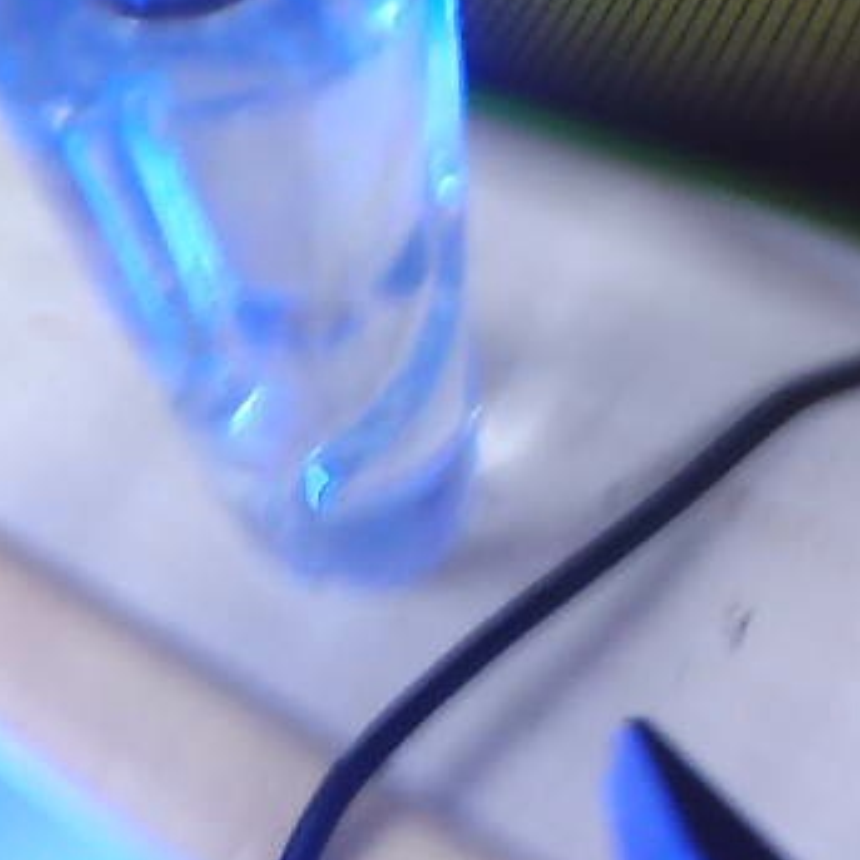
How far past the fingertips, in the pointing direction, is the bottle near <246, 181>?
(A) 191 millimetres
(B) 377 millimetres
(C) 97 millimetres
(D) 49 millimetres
D
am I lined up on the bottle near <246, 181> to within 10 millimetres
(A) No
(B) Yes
A
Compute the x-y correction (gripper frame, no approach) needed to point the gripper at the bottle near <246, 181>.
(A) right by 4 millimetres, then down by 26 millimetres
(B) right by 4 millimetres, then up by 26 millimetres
B
